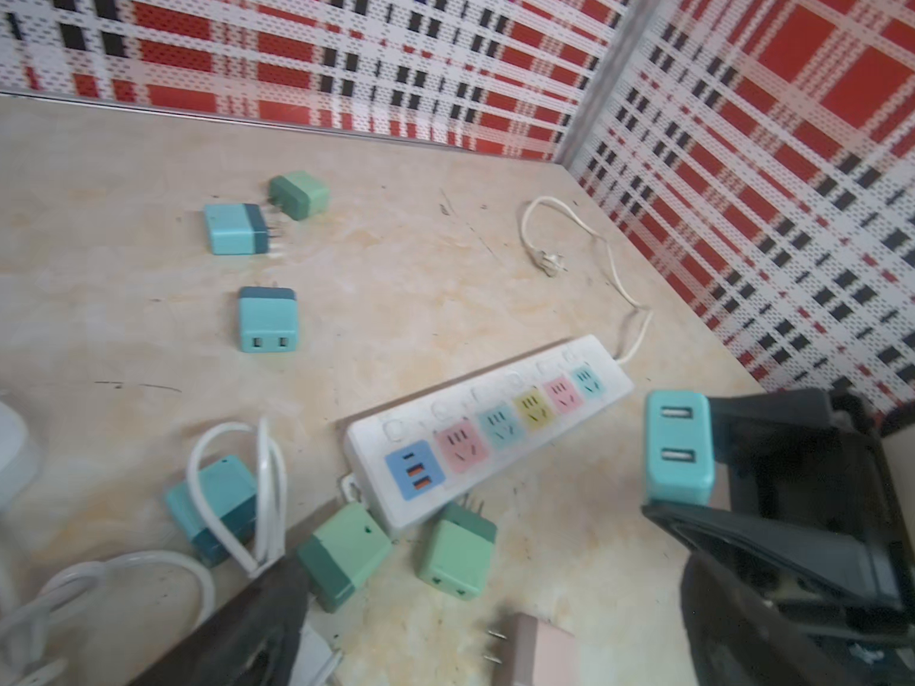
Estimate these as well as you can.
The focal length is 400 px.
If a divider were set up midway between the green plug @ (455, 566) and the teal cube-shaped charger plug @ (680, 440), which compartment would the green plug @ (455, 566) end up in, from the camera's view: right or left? Left.
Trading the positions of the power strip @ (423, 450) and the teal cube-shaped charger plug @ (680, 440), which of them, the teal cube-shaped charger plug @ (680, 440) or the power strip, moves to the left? The teal cube-shaped charger plug.
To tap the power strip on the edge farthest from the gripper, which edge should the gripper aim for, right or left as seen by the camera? Left.
